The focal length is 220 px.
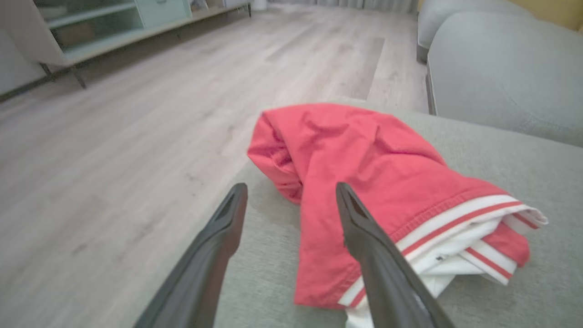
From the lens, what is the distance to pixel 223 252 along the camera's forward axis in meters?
0.074

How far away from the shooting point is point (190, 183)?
0.728 meters

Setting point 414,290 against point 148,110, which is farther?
point 148,110

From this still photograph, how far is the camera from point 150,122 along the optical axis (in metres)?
0.978

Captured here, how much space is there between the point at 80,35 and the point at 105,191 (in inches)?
50.72

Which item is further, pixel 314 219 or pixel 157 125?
pixel 157 125

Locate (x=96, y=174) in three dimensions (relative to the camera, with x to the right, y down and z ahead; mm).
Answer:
(-684, 1, 755)

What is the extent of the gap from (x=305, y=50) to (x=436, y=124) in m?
1.591

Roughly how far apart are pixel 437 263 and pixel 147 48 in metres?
2.268

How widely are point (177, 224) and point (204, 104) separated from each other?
0.683 meters

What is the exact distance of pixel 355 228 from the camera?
0.082 metres

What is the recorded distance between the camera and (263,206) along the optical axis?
0.702ft

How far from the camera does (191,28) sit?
213.6 centimetres

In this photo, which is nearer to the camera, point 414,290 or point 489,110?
point 414,290

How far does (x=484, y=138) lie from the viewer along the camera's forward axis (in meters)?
0.269

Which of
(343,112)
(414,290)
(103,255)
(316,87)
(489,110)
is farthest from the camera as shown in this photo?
(316,87)

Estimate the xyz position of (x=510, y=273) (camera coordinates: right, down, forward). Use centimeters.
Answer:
(13.3, 6.0, 12.8)

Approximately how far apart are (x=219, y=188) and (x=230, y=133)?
29.7 centimetres

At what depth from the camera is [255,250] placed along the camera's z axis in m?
0.181

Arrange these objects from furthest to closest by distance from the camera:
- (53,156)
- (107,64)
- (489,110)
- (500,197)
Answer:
(107,64) > (53,156) > (489,110) > (500,197)

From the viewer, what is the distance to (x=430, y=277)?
0.461 ft

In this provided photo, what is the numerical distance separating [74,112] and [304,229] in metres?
1.437

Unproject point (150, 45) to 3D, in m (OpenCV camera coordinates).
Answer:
(-1.171, -1.067, 1.788)
